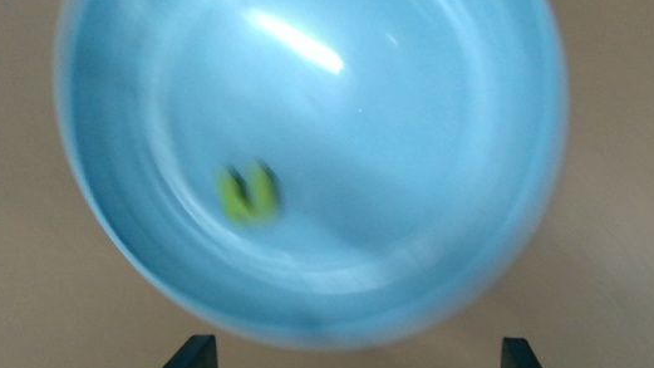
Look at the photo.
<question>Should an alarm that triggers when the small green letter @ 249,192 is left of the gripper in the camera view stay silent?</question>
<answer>no</answer>
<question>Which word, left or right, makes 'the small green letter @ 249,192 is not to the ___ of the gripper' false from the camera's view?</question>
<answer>left</answer>
